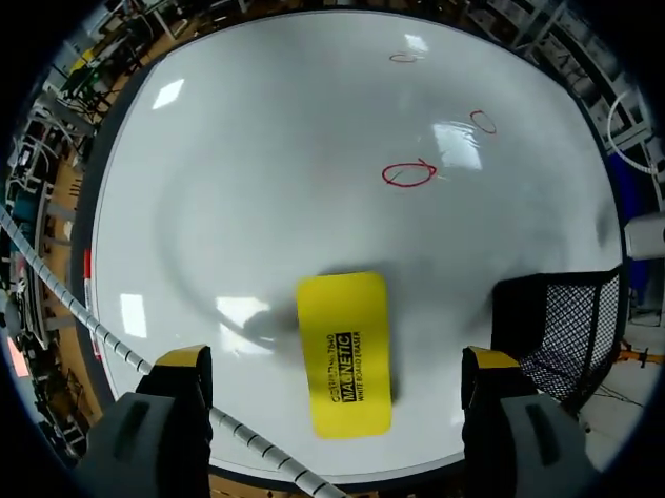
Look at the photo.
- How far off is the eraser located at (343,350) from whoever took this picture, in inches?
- 4 inches.
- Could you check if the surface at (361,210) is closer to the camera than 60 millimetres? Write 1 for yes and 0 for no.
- 0
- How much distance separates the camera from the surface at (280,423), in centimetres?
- 13 centimetres.
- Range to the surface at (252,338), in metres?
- 0.14 metres.
